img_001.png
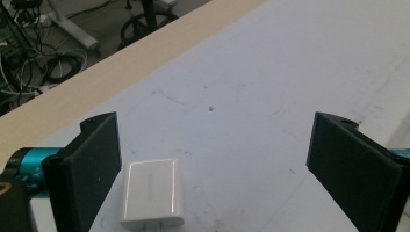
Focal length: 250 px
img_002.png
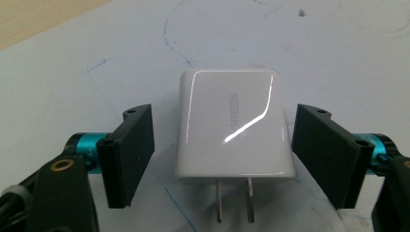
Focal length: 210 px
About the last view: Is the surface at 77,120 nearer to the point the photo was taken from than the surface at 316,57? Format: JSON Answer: {"answer": true}
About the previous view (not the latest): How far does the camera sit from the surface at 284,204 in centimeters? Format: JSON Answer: {"answer_cm": 20.7}
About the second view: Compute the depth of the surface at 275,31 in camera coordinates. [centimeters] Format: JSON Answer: {"answer_cm": 14.1}
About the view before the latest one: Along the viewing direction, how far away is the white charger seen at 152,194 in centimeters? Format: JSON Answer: {"answer_cm": 18.9}
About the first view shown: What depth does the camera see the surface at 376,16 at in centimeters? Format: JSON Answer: {"answer_cm": 37.6}
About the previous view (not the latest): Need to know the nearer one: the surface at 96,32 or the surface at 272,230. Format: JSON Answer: {"answer": "surface at 272,230"}
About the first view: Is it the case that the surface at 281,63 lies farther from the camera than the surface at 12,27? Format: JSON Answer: {"answer": false}
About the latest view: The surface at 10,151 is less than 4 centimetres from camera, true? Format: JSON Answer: {"answer": false}
